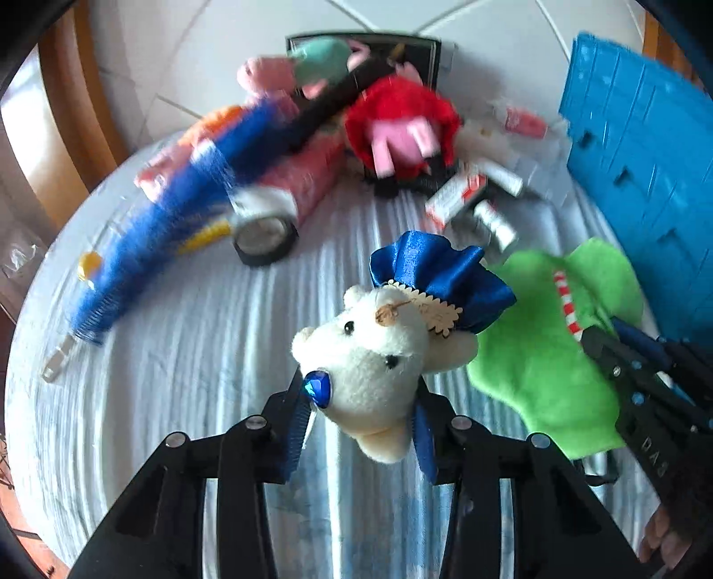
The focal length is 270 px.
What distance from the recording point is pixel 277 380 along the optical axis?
205mm

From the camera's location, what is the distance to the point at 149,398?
188mm

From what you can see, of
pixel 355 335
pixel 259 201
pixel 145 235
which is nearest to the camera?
pixel 355 335

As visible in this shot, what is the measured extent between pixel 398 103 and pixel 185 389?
0.350m

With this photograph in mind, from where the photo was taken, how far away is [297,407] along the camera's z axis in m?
0.087

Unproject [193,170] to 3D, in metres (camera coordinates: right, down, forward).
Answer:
(-0.157, -0.127, 0.210)

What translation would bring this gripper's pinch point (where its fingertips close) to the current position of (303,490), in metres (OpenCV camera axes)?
(-0.037, 0.099, 0.029)

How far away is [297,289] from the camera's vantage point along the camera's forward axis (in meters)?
0.252

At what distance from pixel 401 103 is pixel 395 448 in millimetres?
304

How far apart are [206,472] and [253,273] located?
225mm

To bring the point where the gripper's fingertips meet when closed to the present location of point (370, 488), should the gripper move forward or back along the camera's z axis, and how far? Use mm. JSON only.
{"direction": "forward", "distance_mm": 31}

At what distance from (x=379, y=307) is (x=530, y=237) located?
0.307 meters

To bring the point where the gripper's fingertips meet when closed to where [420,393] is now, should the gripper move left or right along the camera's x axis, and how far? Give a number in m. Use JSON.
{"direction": "right", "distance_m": 0.024}

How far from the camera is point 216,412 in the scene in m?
0.189

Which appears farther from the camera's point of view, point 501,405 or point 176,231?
point 176,231

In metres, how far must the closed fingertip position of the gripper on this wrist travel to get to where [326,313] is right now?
0.113

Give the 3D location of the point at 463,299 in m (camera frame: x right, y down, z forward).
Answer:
(0.049, -0.001, 0.119)

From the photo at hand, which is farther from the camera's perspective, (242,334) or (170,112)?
(170,112)

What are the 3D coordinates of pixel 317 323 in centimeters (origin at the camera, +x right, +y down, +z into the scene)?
(-3.3, 1.9, 23.3)

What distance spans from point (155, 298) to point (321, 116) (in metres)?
0.282

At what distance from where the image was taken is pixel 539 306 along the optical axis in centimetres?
17.7

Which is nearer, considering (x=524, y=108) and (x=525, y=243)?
(x=525, y=243)

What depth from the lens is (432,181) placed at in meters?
0.294

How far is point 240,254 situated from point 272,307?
0.247 ft

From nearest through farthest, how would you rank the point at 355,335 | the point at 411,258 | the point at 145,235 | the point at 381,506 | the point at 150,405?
1. the point at 355,335
2. the point at 411,258
3. the point at 381,506
4. the point at 150,405
5. the point at 145,235

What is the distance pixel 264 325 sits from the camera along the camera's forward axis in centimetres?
23.2

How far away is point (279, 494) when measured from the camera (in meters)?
0.156
